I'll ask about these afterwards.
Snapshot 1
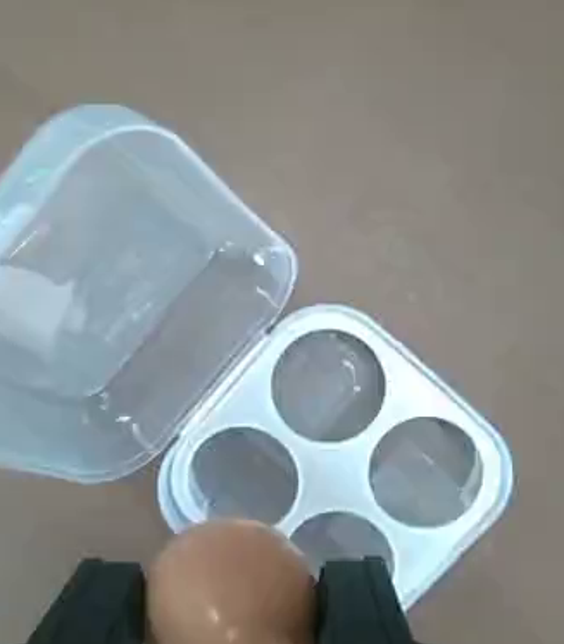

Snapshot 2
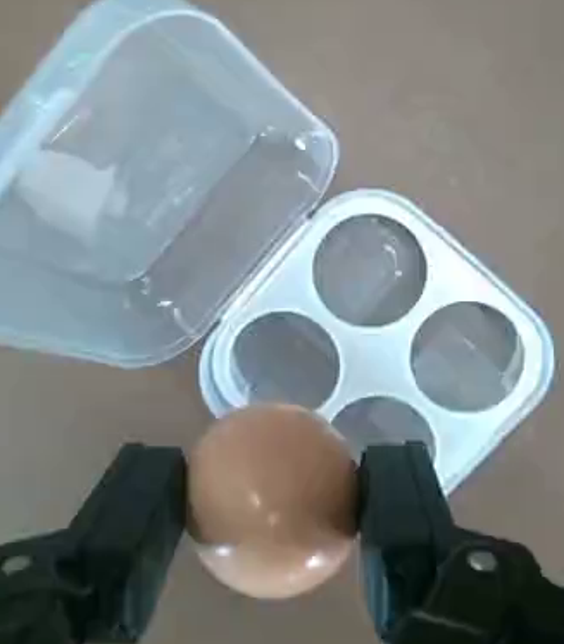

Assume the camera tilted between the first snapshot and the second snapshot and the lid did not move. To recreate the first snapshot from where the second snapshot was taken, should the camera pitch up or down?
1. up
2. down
1
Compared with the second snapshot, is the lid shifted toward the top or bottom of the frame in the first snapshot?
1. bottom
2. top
1
